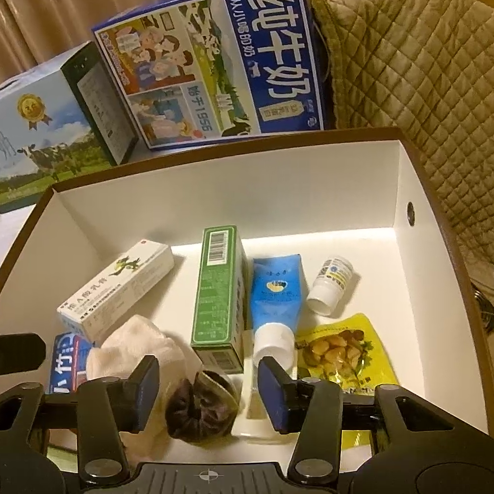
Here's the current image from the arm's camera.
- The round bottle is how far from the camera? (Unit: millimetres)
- The camera is 284 millimetres from the round bottle.
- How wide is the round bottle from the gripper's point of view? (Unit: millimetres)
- I'd put it at 28 millimetres.
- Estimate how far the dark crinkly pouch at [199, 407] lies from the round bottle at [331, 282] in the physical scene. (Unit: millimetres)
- About 144 millimetres.
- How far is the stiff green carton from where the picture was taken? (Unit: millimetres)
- That's 268 millimetres.
